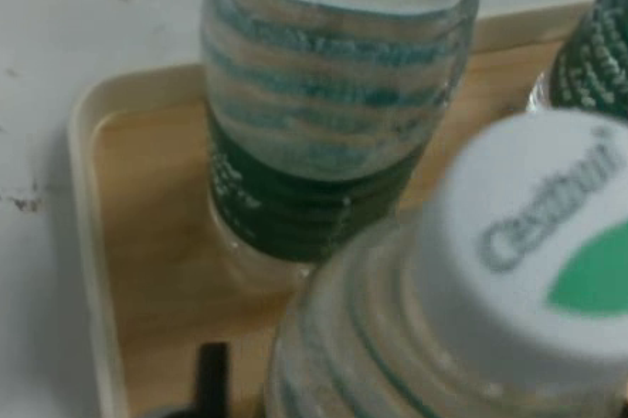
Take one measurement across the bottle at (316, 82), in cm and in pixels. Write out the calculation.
Real size: about 5.6 cm
Edges: (206, 82), (457, 82)
Apparent size = 457 - 206 = 251 px
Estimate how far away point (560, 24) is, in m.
0.328
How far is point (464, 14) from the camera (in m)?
0.172
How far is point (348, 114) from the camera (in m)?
0.181
